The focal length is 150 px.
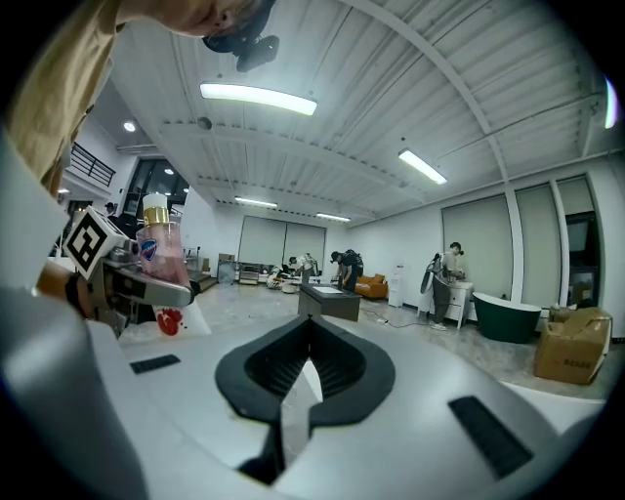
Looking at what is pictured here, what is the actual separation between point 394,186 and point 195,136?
11.203 ft

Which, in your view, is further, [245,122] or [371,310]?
[371,310]

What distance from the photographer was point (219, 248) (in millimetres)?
4731

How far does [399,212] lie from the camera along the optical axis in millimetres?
3729

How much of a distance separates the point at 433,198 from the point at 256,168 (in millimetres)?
3974

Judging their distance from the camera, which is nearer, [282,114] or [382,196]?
[282,114]

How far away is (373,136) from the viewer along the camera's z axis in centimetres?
167.7

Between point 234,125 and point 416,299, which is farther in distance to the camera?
point 416,299

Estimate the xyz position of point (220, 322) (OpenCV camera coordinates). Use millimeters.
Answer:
(-1405, 1186, 1871)

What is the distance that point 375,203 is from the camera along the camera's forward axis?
3893 millimetres

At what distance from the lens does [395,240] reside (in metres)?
3.937

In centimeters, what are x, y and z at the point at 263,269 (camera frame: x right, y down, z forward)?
(-179.6, 87.7, 516.0)

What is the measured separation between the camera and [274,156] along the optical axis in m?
2.352

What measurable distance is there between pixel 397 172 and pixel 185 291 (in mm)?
3156

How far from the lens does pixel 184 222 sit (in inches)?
170.43

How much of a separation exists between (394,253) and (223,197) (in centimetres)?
565.3

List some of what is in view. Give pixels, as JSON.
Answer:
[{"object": "bottle", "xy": [161, 257]}]

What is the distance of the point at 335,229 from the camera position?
233.45 inches
